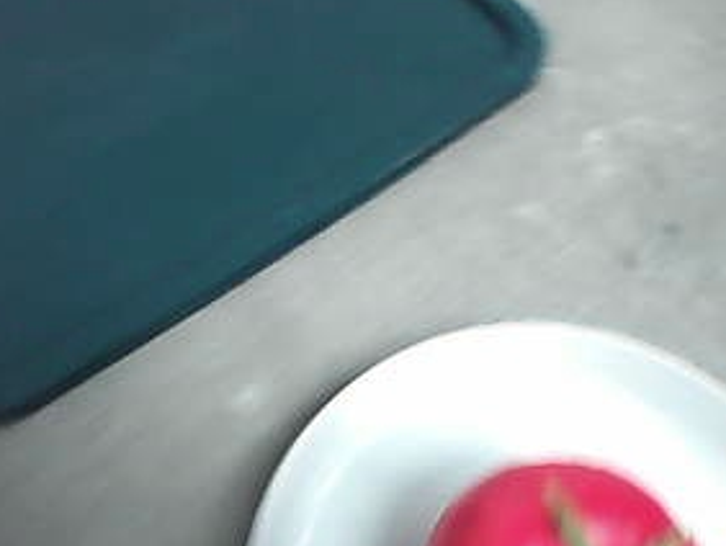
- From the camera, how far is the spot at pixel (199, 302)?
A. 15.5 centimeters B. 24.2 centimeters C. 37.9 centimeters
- C
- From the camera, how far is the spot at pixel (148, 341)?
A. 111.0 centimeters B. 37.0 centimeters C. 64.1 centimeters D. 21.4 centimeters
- B
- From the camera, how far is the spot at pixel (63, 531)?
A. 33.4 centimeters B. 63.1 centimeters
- A
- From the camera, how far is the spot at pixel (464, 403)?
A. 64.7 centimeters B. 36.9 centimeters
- B
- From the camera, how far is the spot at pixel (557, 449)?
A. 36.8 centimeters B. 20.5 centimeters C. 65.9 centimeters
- A
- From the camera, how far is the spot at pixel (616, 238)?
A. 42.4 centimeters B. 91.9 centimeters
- A
